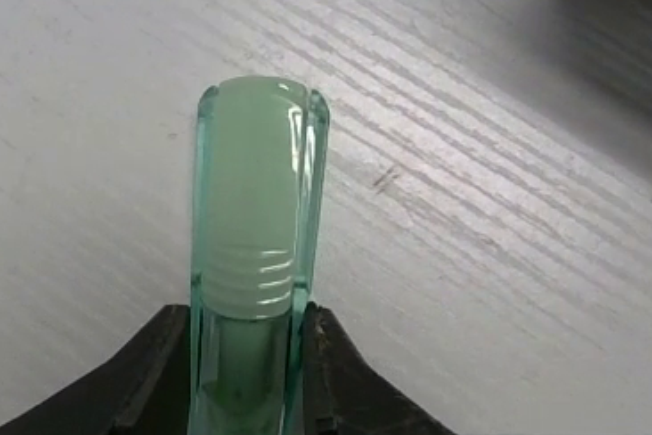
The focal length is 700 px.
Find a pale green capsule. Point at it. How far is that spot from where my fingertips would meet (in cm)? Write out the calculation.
Where the fingertips would meet: pixel (246, 319), depth ≈ 14.9 cm
Pale green capsule: pixel (255, 189), depth ≈ 14.4 cm
Forward = object depth - fingertip depth = 14.4 - 14.9 = -0.5 cm
Right of the fingertips ≈ 0.2 cm
Down from the fingertips ≈ -2.7 cm
Straight-line distance = √(forward² + right² + down²) = √((-0.5)² + 0.2² + (-2.7)²) = 2.8 cm
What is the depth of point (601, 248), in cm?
15.0
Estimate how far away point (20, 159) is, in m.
0.157
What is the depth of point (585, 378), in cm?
14.9
